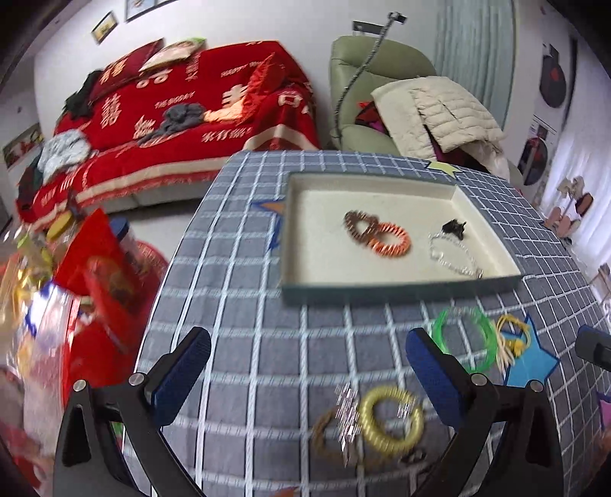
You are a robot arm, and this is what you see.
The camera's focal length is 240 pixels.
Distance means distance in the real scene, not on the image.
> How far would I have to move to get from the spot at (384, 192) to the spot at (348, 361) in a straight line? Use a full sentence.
The estimated distance from the spot at (348, 361) to the spot at (384, 192) is 0.271 meters.
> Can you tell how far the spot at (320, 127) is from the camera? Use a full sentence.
The range from the camera to the spot at (320, 127) is 1.488 meters.
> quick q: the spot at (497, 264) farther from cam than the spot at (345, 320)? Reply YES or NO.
YES
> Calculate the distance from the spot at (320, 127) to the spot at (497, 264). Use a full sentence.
The estimated distance from the spot at (497, 264) to the spot at (320, 127) is 1.579 meters.
